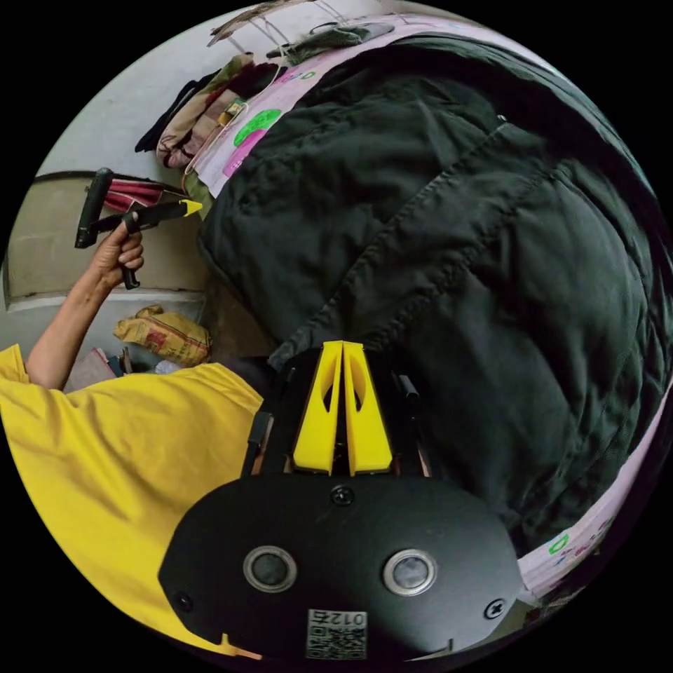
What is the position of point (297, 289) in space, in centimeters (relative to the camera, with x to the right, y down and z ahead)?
(-3.9, -5.8, 20.3)

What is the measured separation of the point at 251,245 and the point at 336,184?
131mm

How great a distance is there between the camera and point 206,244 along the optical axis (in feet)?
0.903

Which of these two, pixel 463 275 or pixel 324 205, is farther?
pixel 324 205

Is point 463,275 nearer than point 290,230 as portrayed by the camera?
Yes

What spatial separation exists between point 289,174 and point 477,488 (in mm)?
375

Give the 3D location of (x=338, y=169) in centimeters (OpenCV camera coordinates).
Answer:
(0.5, -18.9, 16.3)

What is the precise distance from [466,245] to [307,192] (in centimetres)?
17.8

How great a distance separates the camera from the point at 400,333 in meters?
0.163

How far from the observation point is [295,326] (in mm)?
208

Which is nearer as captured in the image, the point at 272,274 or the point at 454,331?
the point at 454,331

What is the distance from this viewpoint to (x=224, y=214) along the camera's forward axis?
24.8 cm

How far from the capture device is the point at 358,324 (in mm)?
179

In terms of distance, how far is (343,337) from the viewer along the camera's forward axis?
188mm

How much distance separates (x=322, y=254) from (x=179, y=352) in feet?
6.344

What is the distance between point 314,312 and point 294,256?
2.65 inches

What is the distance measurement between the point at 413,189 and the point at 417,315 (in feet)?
0.379

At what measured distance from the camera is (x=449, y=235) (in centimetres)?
12.9

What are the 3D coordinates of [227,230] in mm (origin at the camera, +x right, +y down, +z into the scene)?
(-162, -173, 245)

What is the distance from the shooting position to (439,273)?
140mm

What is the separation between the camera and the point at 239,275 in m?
0.242
